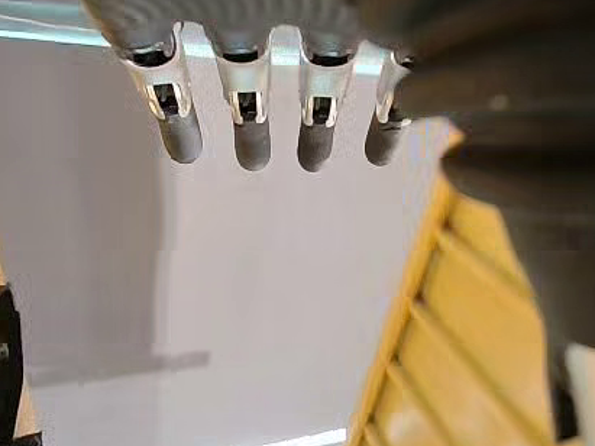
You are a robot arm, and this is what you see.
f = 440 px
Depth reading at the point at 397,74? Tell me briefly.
15.0 centimeters, roughly.

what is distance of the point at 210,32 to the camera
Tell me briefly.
9.4 centimeters.

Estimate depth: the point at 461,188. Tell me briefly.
It's 7.0 centimeters away.

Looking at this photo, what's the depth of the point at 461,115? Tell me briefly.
About 6.2 centimeters.

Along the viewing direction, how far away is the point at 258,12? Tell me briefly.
It's about 8.0 centimeters away.

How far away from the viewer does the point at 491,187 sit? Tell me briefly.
About 6.2 centimeters.

